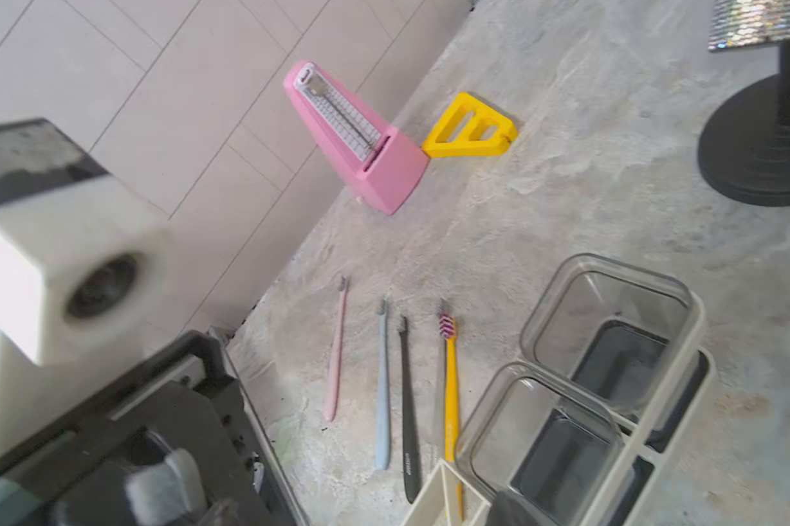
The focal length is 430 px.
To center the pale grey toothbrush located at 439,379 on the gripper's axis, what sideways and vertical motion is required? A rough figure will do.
Right: 7cm, down: 20cm.

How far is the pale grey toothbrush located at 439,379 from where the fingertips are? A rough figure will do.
35cm.

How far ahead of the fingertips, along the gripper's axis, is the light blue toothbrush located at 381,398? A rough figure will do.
30cm.

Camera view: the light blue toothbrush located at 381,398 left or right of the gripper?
Right.

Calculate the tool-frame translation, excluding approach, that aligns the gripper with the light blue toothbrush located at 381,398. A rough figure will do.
Right: 2cm, down: 24cm.

